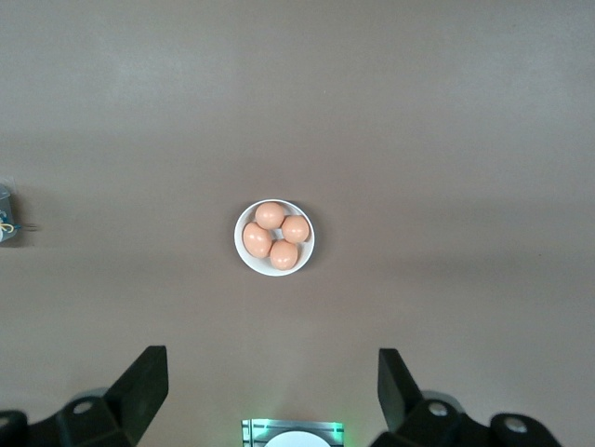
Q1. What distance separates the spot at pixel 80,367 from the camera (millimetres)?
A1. Close to 674 millimetres.

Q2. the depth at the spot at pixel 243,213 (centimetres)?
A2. It's 53.4 centimetres away.

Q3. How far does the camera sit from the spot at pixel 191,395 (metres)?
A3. Maybe 0.677 metres.

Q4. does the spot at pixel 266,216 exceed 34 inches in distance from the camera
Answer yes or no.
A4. no

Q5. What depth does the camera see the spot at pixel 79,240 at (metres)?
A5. Looks like 0.602 metres.

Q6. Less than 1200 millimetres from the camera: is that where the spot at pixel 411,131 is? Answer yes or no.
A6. yes

